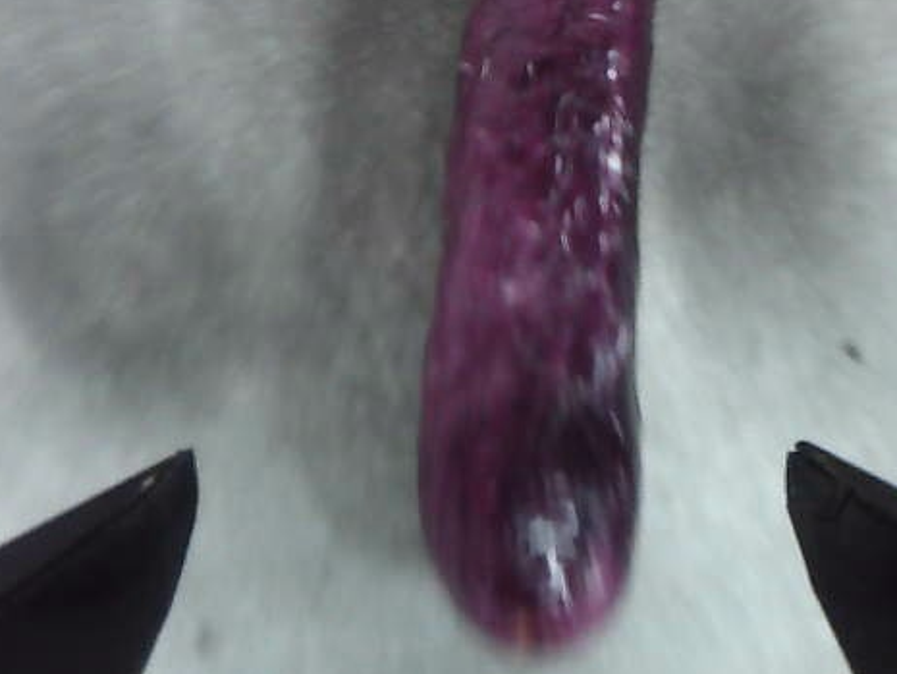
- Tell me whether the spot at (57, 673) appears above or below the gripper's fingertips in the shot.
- below
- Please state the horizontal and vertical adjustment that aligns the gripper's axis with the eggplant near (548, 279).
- right by 10 millimetres, up by 21 millimetres
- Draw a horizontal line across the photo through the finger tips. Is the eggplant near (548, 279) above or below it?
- above
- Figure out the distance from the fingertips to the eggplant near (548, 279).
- approximately 39 millimetres
